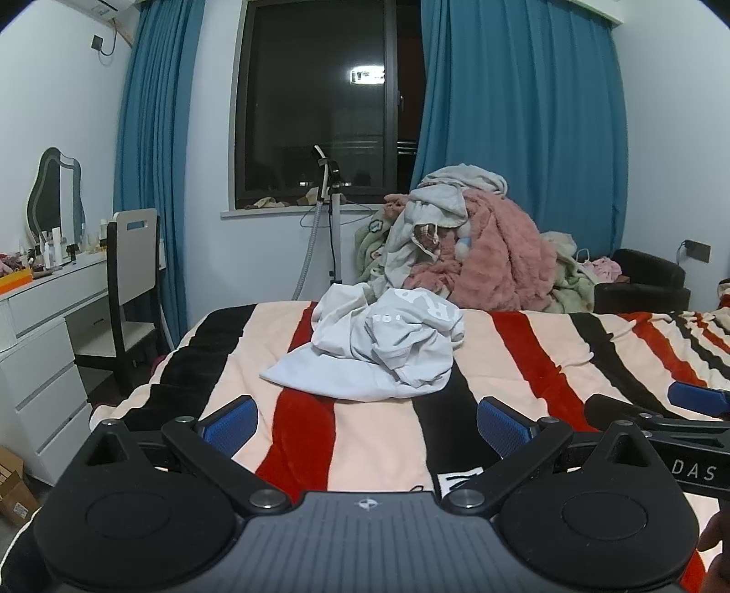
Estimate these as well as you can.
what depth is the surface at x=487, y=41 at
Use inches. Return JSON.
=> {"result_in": 52.7}
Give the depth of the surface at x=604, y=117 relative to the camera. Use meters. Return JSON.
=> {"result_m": 1.451}
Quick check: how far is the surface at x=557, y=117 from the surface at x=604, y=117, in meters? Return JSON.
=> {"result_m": 0.387}
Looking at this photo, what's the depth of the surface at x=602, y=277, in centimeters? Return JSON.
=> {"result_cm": 135.1}
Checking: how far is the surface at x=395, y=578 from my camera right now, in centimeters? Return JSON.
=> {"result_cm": 4.2}
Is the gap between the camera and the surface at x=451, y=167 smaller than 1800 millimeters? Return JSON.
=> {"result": true}
